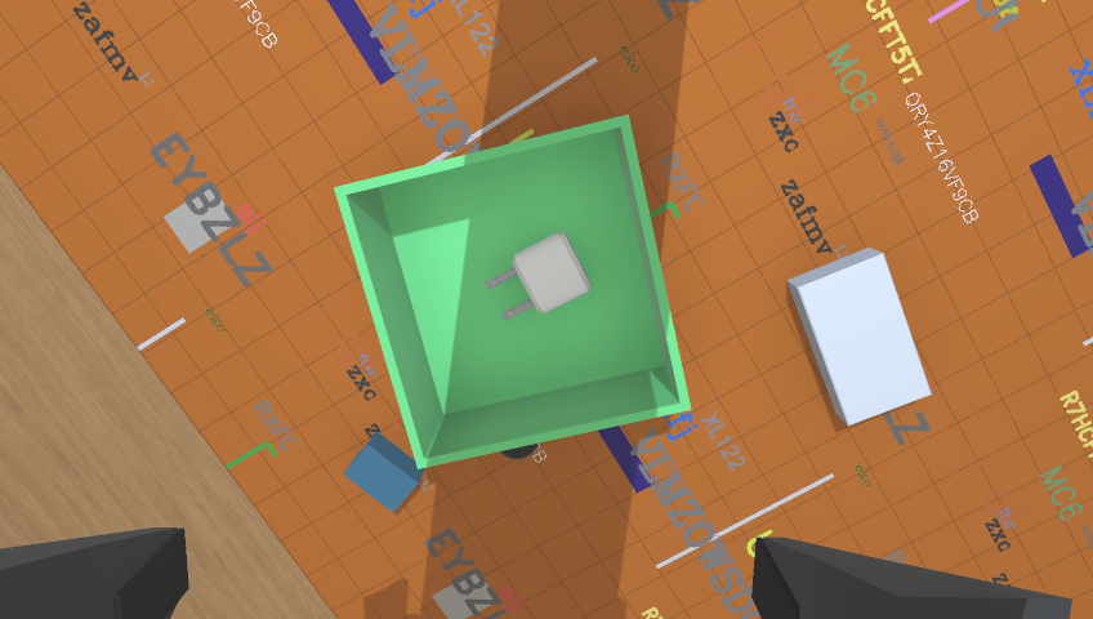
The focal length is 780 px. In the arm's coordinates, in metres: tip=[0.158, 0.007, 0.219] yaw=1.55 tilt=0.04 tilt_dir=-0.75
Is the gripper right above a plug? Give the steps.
Plug: at (547, 275)
Going straight down, the gripper lands at: (539, 253)
Gap right in the picture: about 0.004 m
Gap up in the picture: about -0.012 m
Picture right, in the arm's axes = (cos(yaw), sin(yaw)) = (cos(1.55), sin(1.55)) = (0.021, 1.000)
Picture up, in the arm's axes = (-sin(yaw), cos(yaw)) = (-1.000, 0.021)
Move = gap right * picture right + gap up * picture up = 0.004 * (0.021, 1.000) + (-0.012) * (-1.000, 0.021) = (0.012, 0.004) m
New position = tip + move = (0.158, 0.007) + (0.012, 0.004) = (0.170, 0.011) m
Distance to move = sqrt(0.012^2 + 0.004^2) = 0.013 m
Lined up (within 0.02 m)? 0.013 < 0.02, so yes
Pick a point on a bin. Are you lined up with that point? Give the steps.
Bin: at (530, 355)
Going straight down, the gripper lands at: (539, 253)
Gap right in the picture: about -0.005 m
Gap up in the picture: about -0.059 m
Picture right, in the arm's axes = (cos(yaw), sin(yaw)) = (cos(1.55), sin(1.55)) = (0.021, 1.000)
Picture up, in the arm's axes = (-sin(yaw), cos(yaw)) = (-1.000, 0.021)
Move = gap right * picture right + gap up * picture up = -0.005 * (0.021, 1.000) + (-0.059) * (-1.000, 0.021) = (0.059, -0.006) m
New position = tip + move = (0.158, 0.007) + (0.059, -0.006) = (0.217, 0.001) m
Distance to move = sqrt(0.059^2 + (-0.006)^2) = 0.059 m
Lined up (within 0.02 m)? 0.059 >= 0.02, so no
